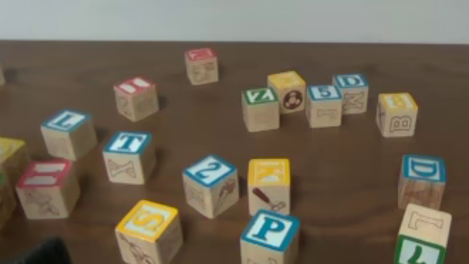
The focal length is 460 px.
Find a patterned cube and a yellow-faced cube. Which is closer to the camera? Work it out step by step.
Patterned cube: at (209, 178), depth ≈ 33.3 cm
Yellow-faced cube: at (395, 112), depth ≈ 42.6 cm
Compare the depths: 33.3 < 42.6
Closer to the camera: patterned cube
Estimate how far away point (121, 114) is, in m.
0.462
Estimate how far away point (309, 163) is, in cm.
40.2
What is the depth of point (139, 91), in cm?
44.3
